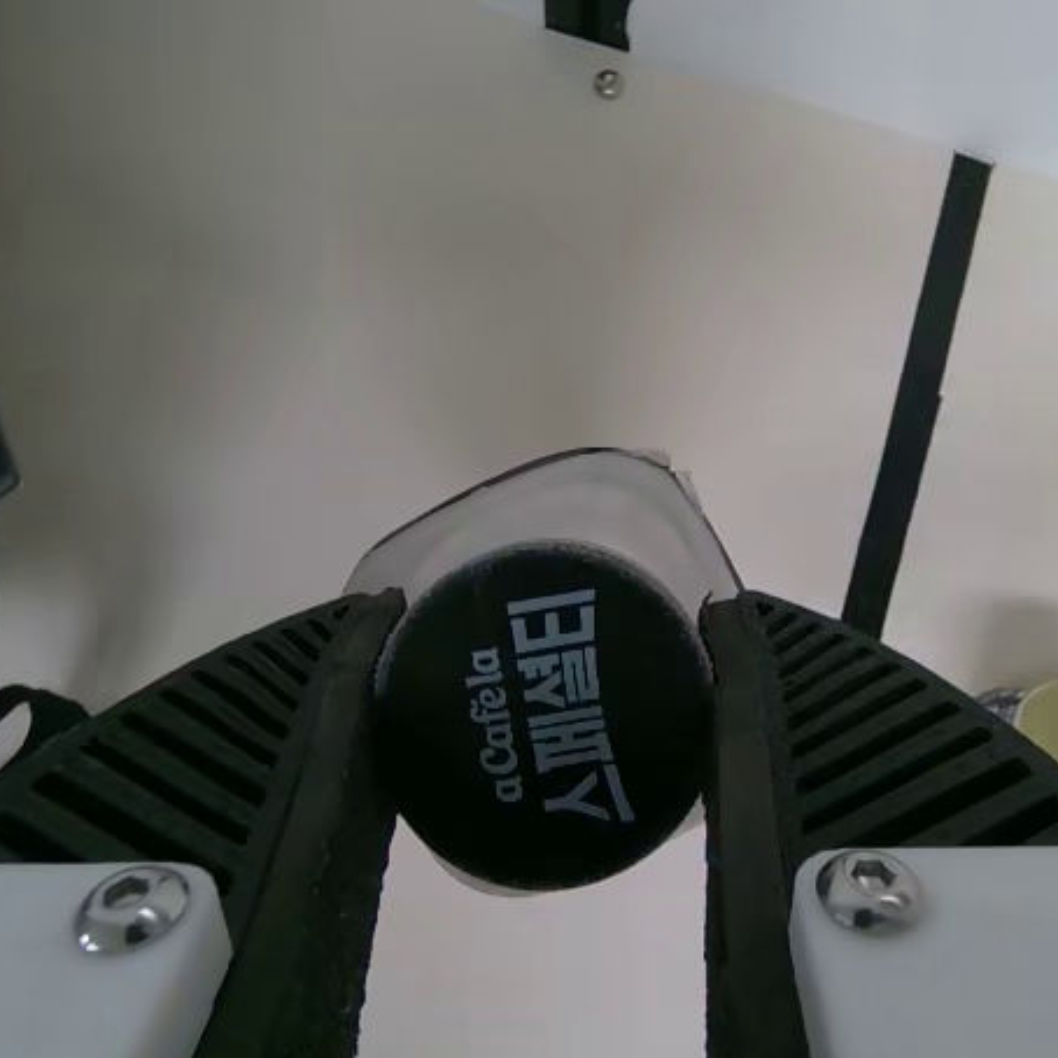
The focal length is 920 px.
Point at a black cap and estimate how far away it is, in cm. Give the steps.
Location: (544, 686)
Edge pixels: (544, 544), (544, 889)
Apparent span = 889 - 544 = 345 px
Real span ≈ 3.9 cm
Depth = focal length × real span / apparent span = 920 × 3.9 / 345 = 10.4 cm
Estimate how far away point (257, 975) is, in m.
0.064
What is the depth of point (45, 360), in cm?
37.3
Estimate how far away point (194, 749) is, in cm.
8.6
